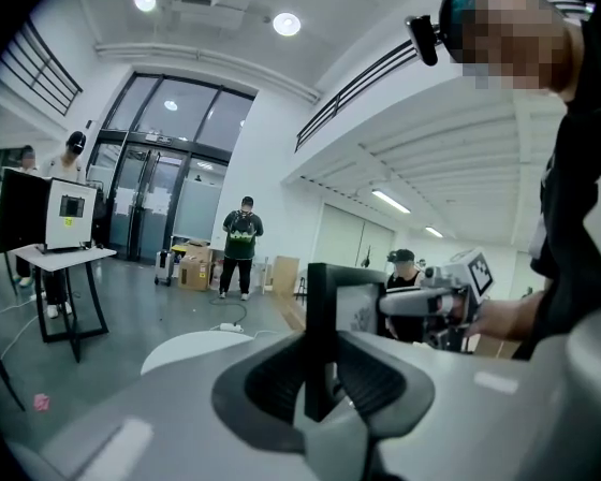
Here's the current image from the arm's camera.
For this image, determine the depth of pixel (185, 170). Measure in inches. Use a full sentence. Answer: Pixel (185, 170) is at a depth of 122.1 in.
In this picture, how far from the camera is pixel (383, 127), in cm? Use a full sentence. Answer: Pixel (383, 127) is at a depth of 132.1 cm.
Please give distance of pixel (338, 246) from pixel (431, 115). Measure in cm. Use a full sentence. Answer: In the real scene, pixel (338, 246) and pixel (431, 115) are separated by 382.5 cm, point to point.
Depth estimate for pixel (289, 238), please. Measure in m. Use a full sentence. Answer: The camera sees pixel (289, 238) at a depth of 3.874 m.
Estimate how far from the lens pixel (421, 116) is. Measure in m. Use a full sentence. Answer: Looking through the camera, pixel (421, 116) is about 1.130 m away.
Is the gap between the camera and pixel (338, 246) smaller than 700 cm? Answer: yep
